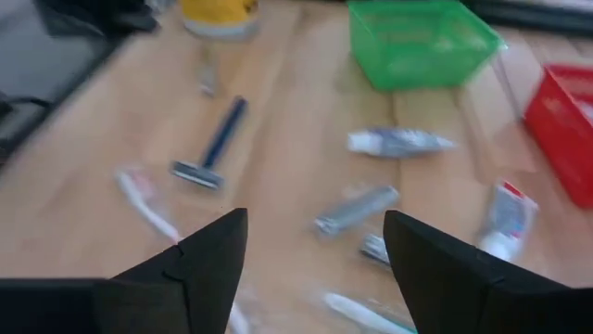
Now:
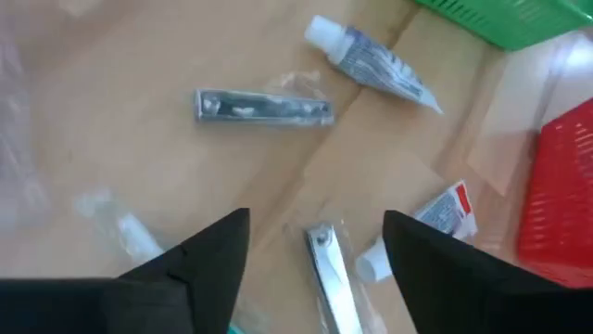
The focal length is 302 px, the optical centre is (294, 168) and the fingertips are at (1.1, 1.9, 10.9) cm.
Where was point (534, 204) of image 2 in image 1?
[557, 162]
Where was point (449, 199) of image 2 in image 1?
[503, 194]
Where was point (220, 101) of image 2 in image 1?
[331, 218]
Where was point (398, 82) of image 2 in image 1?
[420, 143]
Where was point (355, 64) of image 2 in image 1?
[388, 148]
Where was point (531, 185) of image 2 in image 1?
[546, 152]
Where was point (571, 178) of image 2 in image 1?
[563, 132]
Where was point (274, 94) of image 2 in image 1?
[352, 196]
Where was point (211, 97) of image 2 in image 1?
[325, 219]
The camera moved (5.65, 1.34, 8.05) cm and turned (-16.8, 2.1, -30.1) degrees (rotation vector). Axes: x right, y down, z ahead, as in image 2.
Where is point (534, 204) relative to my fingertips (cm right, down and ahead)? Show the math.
In image 1: (557, 162)
Lens distortion: small
Without the rotation = (557, 162) rotated by (16.8, -2.1, 30.1) degrees = (526, 204)
Parallax in x = 526 - 534 = -8 px, too small to triangulate
Depth by eye ≈ 21.5 cm
Right of the camera ≈ 17.3 cm
Down from the camera ≈ 2.6 cm
From the fingertips = (right, down, depth) - fingertips = (17.3, 2.6, 21.5) - (1.1, 1.9, 10.9) = (16.2, 0.7, 10.6) cm
Between the fingers? no
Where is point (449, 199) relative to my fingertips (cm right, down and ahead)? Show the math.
In image 1: (503, 194)
Lens distortion: small, but the shift is too small to rely on once the turn is undone
Depth by eye ≈ 18.9 cm
Right of the camera = (x - centre x) * depth / focal length = (449 - 294) * 18.9 / 302 = 9.7 cm
Down from the camera = (y - centre y) * depth / focal length = (199 - 168) * 18.9 / 302 = 1.9 cm
From the fingertips = (right, down, depth) - fingertips = (9.7, 1.9, 18.9) - (1.1, 1.9, 10.9) = (8.6, 0.0, 8.0) cm
Between the fingers? no
